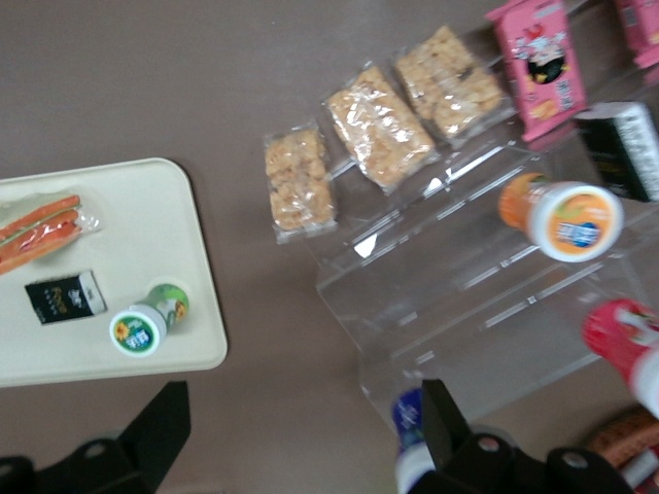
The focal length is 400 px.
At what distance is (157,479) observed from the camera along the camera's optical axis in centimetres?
11.3

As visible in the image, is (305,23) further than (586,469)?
Yes

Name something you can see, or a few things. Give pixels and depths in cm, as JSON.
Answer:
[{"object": "tray", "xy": [124, 225], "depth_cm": 46.7}]

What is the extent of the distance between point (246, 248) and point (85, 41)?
27.5 cm

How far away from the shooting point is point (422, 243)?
1.486 feet

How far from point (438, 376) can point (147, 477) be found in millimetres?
273

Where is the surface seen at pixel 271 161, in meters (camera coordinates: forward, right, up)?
(0.409, -0.065, 0.089)

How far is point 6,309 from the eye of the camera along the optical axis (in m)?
0.51

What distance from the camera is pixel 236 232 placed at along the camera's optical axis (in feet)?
1.52

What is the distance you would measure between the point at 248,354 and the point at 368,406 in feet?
0.56

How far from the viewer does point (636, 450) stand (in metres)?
0.46

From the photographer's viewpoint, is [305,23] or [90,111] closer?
[305,23]

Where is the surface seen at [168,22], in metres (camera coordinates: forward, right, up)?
(0.405, -0.171, 0.233)

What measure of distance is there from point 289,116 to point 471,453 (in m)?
0.39

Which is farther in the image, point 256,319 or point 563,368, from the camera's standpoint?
point 256,319

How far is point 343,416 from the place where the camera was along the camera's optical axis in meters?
0.53

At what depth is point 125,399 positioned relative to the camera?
54.0 centimetres

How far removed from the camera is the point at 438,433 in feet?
0.38
